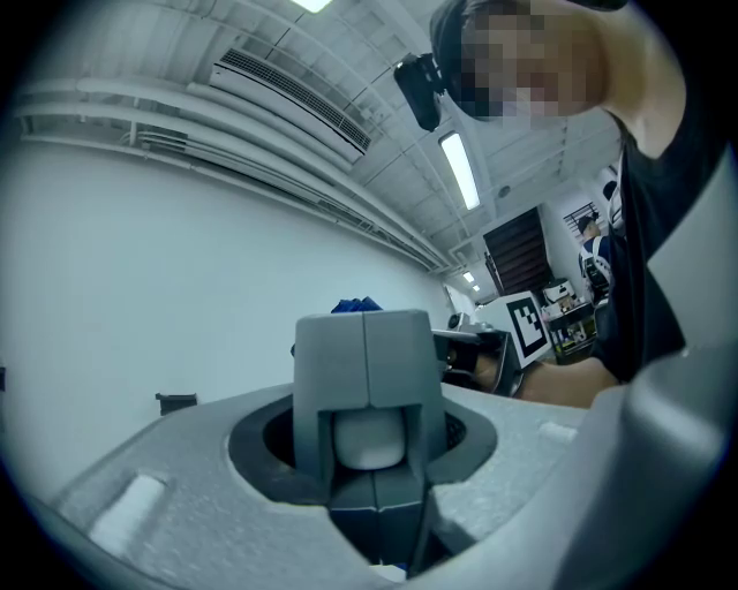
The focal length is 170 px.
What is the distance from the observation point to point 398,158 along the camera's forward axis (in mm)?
1534

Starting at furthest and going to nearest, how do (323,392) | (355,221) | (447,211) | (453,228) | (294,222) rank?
(453,228) > (447,211) > (355,221) > (294,222) > (323,392)

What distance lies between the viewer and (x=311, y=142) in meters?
1.028

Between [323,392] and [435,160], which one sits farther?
[435,160]

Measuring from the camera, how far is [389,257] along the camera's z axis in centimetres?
252.8

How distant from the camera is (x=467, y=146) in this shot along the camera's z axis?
1350mm

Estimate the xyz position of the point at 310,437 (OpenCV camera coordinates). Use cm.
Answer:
(-2.4, 6.4, 6.2)

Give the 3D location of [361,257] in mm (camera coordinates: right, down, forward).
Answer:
(-37, -399, 1977)

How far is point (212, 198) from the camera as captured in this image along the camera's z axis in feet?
3.013

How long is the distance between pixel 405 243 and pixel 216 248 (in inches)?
96.19

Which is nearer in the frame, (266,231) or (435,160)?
(266,231)

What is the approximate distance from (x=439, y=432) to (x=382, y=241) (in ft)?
7.599

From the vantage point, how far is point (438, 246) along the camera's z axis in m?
3.336

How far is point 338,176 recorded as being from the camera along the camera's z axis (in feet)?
4.157

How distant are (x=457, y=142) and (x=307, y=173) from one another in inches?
50.77

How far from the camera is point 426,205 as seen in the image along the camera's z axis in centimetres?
226.4

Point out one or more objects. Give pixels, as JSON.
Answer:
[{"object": "brush handle", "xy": [356, 305]}]

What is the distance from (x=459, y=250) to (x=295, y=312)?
11.029ft
